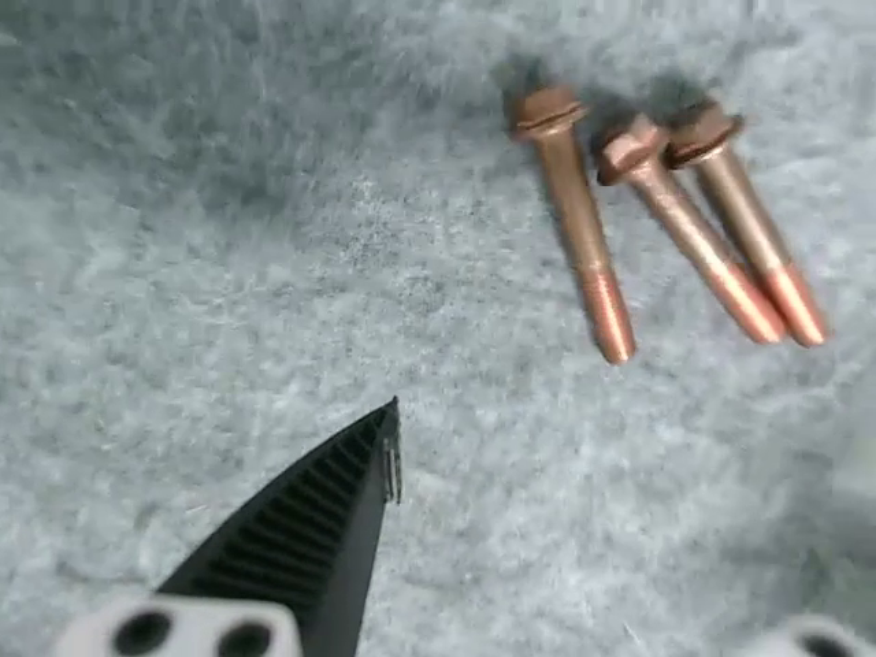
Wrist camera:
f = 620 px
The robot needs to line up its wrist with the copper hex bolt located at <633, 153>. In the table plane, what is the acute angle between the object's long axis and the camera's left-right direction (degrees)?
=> roughly 42 degrees
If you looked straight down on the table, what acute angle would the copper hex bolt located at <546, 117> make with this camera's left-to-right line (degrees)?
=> roughly 66 degrees
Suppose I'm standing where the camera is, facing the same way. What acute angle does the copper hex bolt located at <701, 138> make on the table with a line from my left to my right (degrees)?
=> roughly 49 degrees
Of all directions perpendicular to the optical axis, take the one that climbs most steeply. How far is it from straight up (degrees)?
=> roughly 79 degrees
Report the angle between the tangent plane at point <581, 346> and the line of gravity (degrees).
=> roughly 90 degrees
